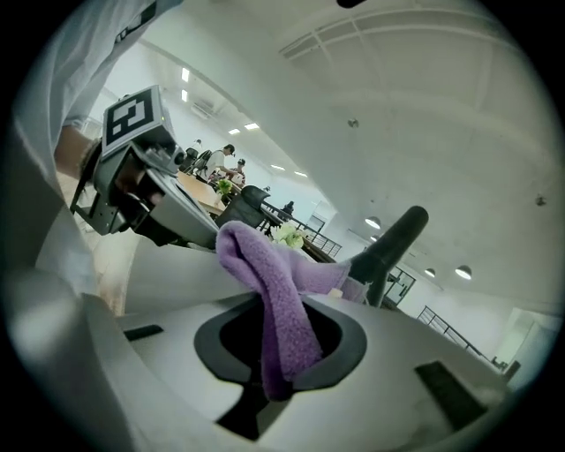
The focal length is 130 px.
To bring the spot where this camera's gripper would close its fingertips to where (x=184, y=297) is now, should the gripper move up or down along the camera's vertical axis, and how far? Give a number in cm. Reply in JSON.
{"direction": "down", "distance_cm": 17.6}

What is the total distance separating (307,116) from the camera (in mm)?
2193

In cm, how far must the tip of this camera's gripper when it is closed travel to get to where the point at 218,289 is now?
45.5

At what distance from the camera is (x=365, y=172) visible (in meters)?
3.268

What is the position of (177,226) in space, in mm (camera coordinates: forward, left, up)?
(107, 100, -3)

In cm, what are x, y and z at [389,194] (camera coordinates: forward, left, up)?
(334.3, -321.9, 86.1)

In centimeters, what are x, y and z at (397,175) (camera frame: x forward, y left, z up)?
(260.8, -286.0, 119.7)

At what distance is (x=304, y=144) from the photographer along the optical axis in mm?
2692

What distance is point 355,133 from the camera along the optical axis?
2395 millimetres

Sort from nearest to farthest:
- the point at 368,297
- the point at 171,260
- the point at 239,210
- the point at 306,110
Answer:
the point at 368,297
the point at 171,260
the point at 239,210
the point at 306,110

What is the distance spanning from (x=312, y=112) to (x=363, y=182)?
2600 millimetres

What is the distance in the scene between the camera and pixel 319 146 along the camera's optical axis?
9.104 ft

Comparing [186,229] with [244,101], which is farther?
[244,101]

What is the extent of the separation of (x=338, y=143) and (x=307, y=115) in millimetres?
1074

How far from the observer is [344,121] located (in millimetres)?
2277

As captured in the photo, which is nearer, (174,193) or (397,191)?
(174,193)

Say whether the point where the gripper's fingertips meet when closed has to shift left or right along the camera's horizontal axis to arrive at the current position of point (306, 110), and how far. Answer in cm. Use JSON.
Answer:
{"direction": "right", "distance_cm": 46.4}

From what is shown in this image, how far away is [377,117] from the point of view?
5.870 feet

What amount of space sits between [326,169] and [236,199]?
297.2cm

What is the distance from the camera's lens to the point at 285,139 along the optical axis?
8.271ft

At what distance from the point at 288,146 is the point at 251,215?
229.3 centimetres

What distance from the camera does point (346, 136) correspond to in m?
2.602

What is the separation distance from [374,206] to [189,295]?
5.439m

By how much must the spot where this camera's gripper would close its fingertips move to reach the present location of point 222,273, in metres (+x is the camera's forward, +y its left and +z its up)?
(0.429, 0.261, -0.167)

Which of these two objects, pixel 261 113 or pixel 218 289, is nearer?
pixel 218 289

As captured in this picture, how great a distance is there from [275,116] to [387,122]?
2.102 metres

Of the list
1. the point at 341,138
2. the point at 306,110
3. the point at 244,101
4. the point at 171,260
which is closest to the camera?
the point at 171,260
